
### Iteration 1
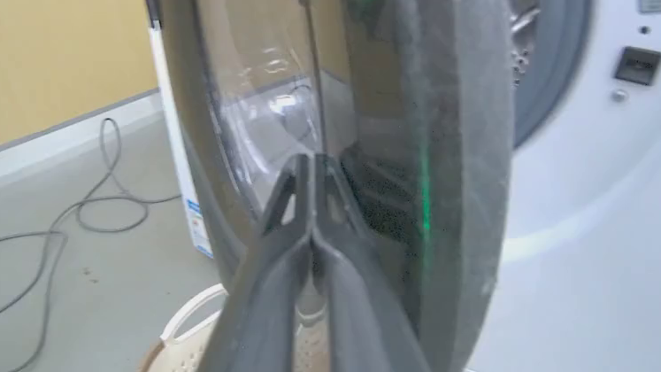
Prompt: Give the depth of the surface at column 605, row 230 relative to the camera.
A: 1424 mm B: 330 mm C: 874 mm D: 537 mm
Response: B

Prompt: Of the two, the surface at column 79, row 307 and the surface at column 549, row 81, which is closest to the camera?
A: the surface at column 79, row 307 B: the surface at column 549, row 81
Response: B

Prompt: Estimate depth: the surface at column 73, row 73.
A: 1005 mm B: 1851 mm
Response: A


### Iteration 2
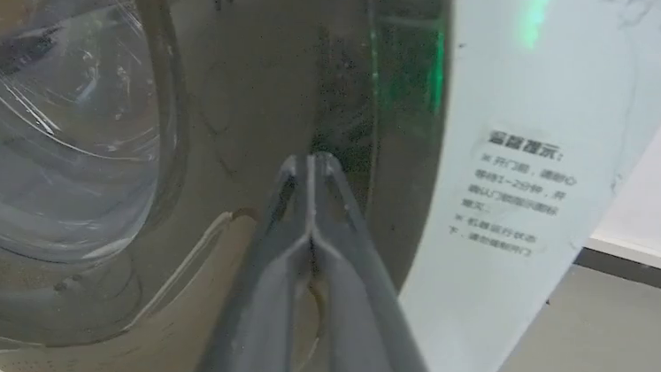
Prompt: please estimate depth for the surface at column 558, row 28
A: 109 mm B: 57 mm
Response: A

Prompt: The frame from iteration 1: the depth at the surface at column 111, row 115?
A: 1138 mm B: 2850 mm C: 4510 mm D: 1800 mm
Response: A

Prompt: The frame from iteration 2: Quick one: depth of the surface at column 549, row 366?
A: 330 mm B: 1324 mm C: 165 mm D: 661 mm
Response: D

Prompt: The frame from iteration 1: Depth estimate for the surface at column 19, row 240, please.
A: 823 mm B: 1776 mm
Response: A

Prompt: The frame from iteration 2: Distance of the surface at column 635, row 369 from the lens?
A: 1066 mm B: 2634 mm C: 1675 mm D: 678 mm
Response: D

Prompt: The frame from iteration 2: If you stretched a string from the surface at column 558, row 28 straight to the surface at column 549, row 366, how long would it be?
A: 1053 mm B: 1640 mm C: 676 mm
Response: C

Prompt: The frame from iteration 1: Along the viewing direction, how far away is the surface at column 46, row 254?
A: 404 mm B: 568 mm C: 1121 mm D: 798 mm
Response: D

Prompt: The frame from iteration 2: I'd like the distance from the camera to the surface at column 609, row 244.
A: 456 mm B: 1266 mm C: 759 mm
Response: C

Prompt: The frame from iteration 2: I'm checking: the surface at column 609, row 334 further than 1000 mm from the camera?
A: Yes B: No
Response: B

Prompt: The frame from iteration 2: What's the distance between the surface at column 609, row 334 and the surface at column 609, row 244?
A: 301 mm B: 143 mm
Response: B

